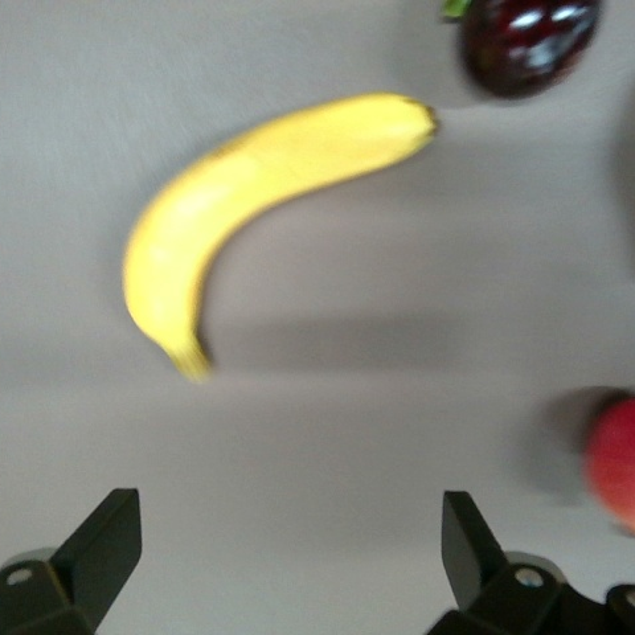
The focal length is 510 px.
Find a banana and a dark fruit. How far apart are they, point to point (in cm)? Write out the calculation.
Banana: at (299, 152), depth ≈ 23.5 cm
Dark fruit: at (520, 45), depth ≈ 21.5 cm
Gap across the image ≈ 10.2 cm
Depth gap = 23.5 - 21.5 = 2.0 cm
Distance = √(gap across the image² + depth gap²) = √(10.2² + 2.0²) = 10.4 cm
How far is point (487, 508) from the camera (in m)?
0.345
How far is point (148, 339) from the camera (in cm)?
30.0
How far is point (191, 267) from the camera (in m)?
0.255
